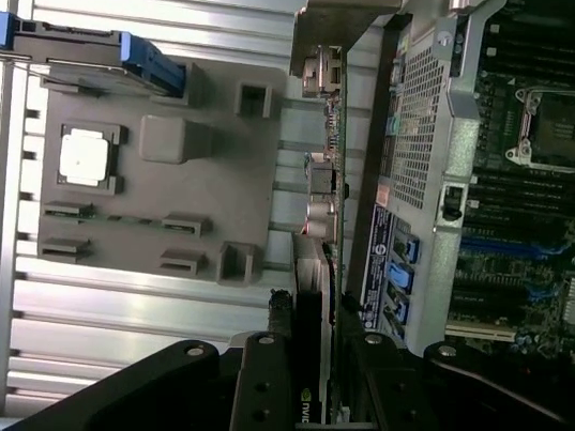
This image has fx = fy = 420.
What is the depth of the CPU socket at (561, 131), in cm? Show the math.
Real span ≈ 7.4 cm
Edge pixels: (556, 170), (567, 91)
Span in the image = √((567 − 556)² + (170 − 91)²) = 80 px
Distance = focal length × real span / span in the image = 420 × 7.4 / 80 = 38.9 cm
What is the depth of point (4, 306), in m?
0.413
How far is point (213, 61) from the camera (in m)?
0.392
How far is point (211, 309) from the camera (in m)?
0.416
